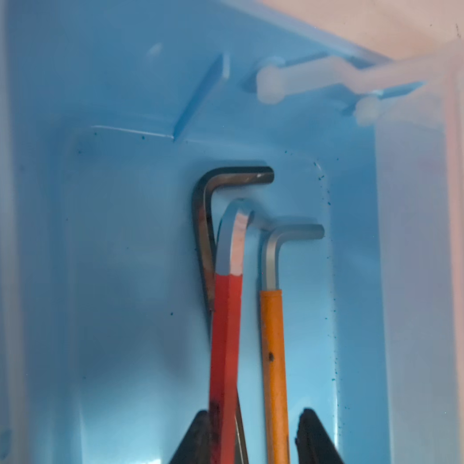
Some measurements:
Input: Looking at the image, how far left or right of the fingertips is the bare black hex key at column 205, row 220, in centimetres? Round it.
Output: Left by 2 cm
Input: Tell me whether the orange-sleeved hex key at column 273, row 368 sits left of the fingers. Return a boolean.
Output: False
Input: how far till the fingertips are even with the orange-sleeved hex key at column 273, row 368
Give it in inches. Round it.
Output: 2 in
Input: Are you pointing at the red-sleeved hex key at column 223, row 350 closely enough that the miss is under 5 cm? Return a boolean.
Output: True
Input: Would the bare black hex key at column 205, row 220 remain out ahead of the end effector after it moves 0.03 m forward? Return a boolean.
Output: True
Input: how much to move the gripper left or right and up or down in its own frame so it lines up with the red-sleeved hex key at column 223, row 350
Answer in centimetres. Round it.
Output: Left by 1 cm / up by 2 cm
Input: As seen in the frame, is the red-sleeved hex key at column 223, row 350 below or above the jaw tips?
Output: Above
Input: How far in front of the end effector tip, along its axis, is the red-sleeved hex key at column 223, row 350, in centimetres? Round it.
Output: 1 cm
